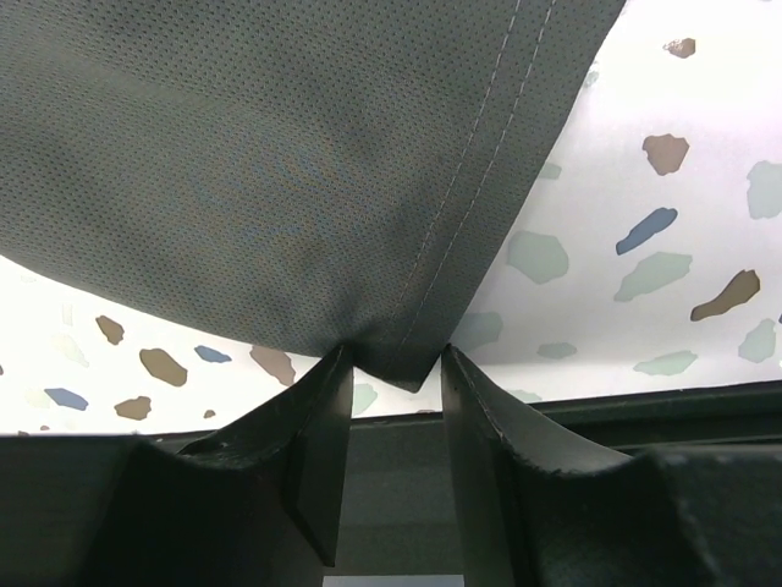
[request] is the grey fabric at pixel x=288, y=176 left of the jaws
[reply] Yep
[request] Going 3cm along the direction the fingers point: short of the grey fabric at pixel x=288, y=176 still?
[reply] Nope
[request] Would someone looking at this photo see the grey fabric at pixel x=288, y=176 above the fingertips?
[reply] Yep
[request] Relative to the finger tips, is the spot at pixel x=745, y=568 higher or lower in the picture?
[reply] Lower
